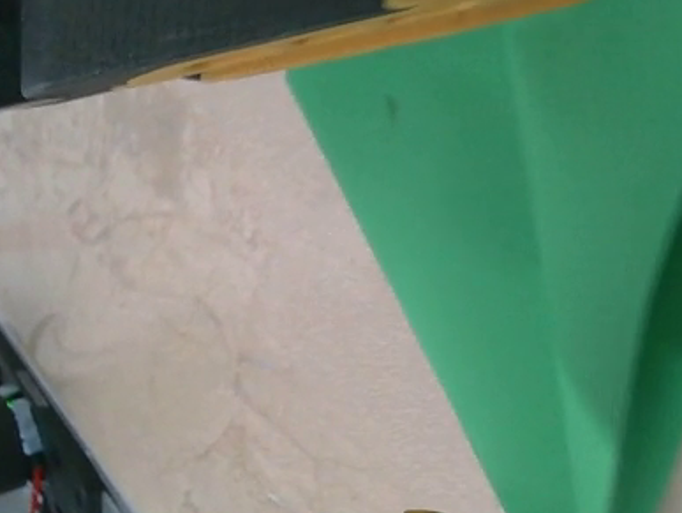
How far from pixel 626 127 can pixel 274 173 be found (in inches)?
4.30

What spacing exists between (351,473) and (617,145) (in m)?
0.12

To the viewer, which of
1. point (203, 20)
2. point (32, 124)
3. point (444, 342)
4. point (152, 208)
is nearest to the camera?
point (203, 20)

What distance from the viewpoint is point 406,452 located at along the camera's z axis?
0.17m

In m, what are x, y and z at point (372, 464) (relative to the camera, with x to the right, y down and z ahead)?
(0.009, 0.057, 0.186)

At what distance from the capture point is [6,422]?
430 mm

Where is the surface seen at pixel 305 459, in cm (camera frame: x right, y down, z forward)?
(-1.1, 6.3, 21.3)

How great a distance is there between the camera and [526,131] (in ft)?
0.43

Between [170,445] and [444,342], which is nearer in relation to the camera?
[444,342]

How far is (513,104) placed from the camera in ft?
0.43

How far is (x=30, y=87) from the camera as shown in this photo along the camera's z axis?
68 millimetres

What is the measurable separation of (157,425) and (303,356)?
0.423ft

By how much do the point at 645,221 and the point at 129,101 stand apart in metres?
0.21

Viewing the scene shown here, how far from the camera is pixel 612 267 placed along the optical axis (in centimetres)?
12.0

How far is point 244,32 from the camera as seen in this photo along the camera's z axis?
63mm

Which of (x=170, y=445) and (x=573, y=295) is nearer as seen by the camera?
(x=573, y=295)

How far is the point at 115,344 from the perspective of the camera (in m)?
0.33

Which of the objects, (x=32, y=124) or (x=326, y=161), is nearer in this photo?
(x=326, y=161)

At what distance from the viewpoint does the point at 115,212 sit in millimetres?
299

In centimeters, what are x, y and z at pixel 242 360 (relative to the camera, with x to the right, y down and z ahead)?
(-3.3, 3.5, 23.4)

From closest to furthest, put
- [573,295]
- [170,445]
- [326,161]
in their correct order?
1. [573,295]
2. [326,161]
3. [170,445]

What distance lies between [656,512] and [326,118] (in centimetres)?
11.6

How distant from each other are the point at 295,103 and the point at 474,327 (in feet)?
0.26
